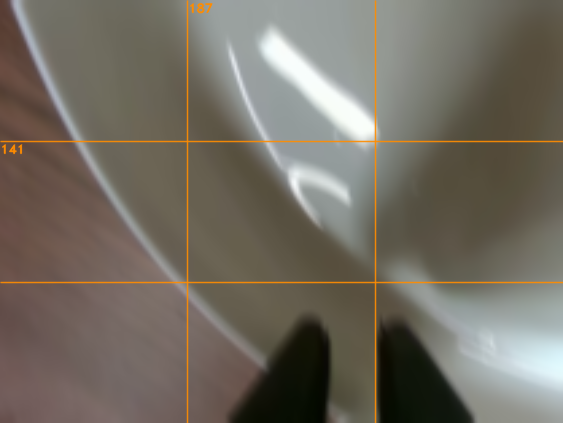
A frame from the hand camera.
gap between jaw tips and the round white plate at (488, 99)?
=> 48 millimetres.
